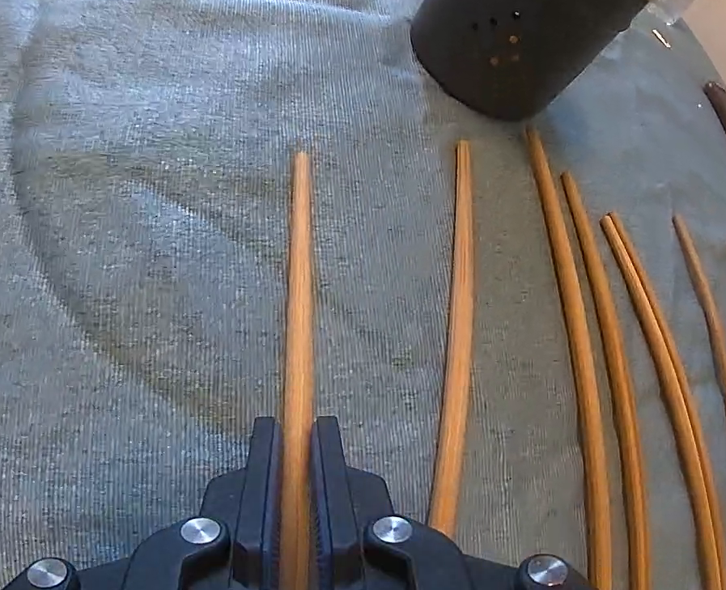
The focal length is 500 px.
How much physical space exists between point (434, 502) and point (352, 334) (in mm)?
55

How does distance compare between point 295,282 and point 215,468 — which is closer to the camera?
point 215,468

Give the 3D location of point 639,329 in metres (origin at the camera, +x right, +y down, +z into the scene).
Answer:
(0.122, 0.014, 0.194)

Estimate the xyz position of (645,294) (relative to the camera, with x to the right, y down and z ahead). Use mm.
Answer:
(126, -1, 196)

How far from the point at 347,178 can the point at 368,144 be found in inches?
0.75

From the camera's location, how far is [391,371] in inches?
5.77

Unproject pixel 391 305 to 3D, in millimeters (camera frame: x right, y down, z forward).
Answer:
(9, 3, 155)

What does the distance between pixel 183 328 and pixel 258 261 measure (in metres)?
0.031

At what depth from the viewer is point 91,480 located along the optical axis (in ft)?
0.348

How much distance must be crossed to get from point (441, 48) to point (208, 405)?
0.547 ft

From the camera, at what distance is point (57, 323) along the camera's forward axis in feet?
0.383

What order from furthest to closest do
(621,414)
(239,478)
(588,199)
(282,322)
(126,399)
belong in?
(588,199) > (621,414) > (282,322) > (126,399) > (239,478)

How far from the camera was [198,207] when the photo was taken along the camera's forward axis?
0.472 ft

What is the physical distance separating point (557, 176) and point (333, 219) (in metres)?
0.114

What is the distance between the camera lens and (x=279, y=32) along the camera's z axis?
184mm

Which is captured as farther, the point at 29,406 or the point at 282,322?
the point at 282,322

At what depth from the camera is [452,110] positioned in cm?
19.9

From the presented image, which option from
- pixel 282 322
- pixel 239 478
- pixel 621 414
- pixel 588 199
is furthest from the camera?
pixel 588 199

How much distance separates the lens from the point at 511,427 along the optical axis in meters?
0.154

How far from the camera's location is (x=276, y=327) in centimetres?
13.9

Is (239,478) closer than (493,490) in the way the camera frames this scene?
Yes

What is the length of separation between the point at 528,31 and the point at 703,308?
16.8 centimetres

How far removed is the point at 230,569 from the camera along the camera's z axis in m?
0.067
